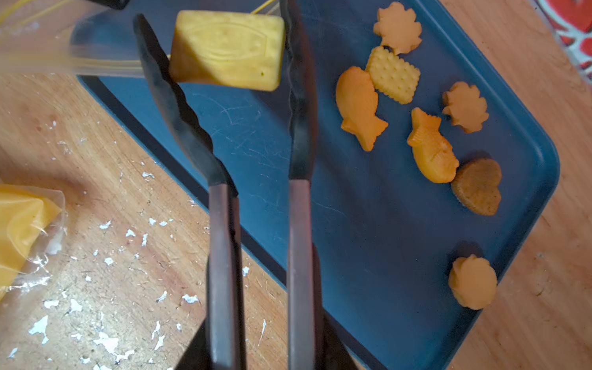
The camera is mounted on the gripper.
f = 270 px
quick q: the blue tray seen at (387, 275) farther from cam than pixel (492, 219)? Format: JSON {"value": false}
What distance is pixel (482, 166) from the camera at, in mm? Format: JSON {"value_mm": 263}
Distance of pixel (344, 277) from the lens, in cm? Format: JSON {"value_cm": 23.1}
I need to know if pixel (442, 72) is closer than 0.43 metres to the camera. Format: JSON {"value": true}
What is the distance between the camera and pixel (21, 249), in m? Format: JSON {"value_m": 0.149}
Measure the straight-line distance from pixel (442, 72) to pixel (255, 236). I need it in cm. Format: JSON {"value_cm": 22.9}
